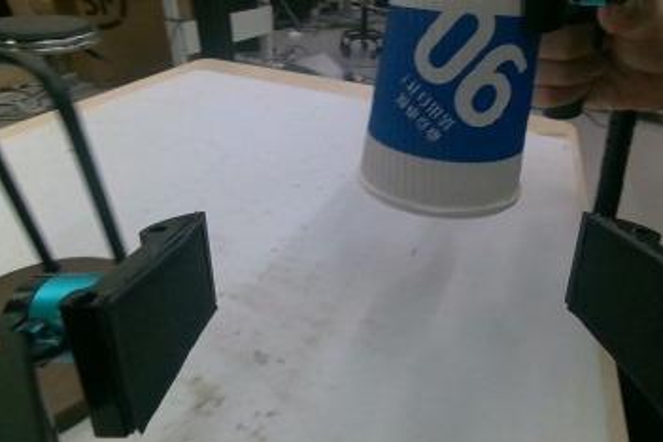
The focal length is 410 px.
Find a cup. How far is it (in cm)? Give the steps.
Position in the image: (448, 104)
Opposite edges: (375, 95), (527, 114)
Span in pixels = sqrt((527 - 375)^2 + (114 - 95)^2) = 153 px
True span: about 6.0 cm
Depth = focal length * true span / span in pixels = 410 * 6.0 / 153 = 16.1 cm
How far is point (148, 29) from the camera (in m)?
2.243
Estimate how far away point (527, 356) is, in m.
0.216
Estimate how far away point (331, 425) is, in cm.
18.0
